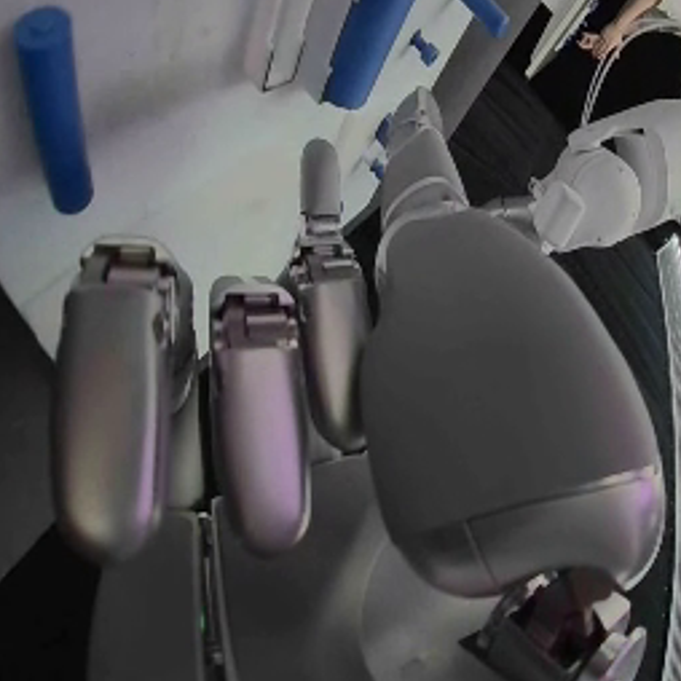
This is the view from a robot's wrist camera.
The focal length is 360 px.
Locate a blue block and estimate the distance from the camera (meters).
column 371, row 30, 0.123 meters
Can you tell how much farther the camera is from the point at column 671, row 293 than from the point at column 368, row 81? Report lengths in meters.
1.736 meters.
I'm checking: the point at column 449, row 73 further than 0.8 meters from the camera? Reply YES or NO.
NO.
